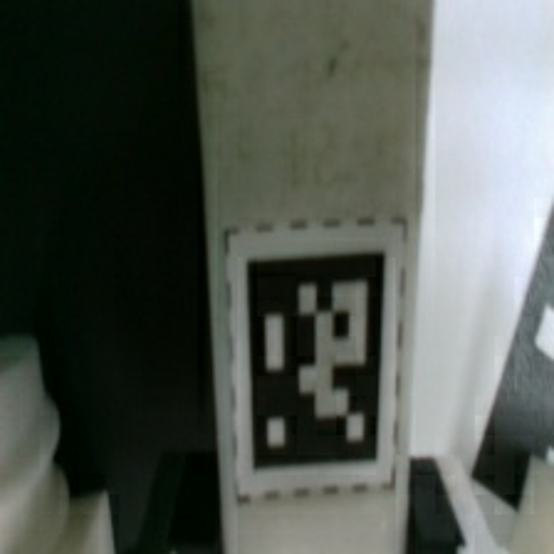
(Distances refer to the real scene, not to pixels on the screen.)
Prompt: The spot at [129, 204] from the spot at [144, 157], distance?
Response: 0.7 cm

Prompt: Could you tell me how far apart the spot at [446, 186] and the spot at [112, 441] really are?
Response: 8.8 cm

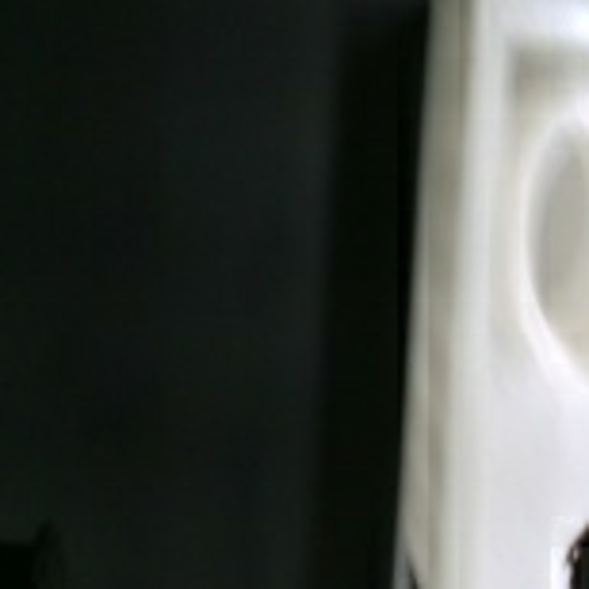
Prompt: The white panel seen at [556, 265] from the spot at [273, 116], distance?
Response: 7.0 cm

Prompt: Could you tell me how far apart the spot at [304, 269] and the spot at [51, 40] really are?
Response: 6.5 cm

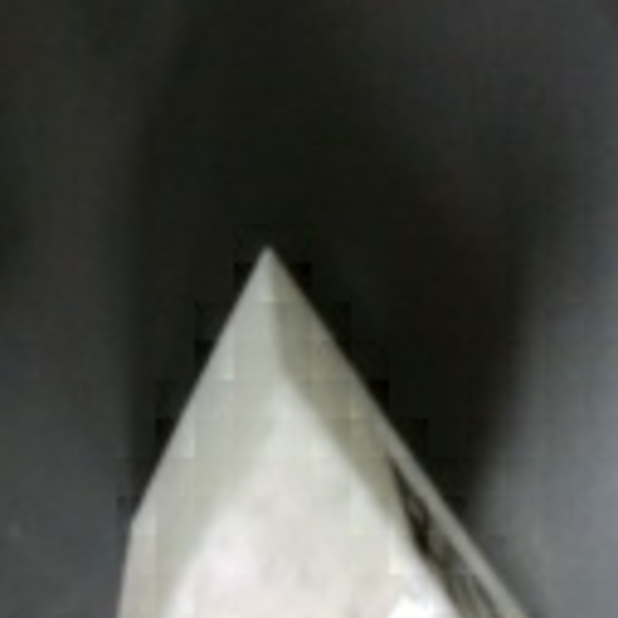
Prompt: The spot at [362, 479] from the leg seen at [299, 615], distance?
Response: 1.0 cm

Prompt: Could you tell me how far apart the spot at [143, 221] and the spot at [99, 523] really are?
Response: 2.5 cm

